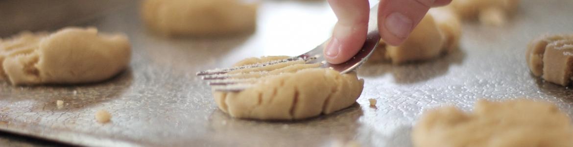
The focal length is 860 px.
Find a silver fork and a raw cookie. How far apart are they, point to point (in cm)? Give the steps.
Silver fork: pixel (307, 57), depth: about 33.0 cm
Raw cookie: pixel (290, 92), depth: about 29.5 cm
Offset across the image: about 1.4 cm
Depth offset = 33.0 - 29.5 = 3.5 cm
Straight-line distance = sqrt(offset across the image^2 + depth offset^2) = sqrt(1.4^2 + 3.5^2) = 3.8 cm
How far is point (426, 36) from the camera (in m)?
0.375
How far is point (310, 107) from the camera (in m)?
0.298
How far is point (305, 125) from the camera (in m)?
0.295
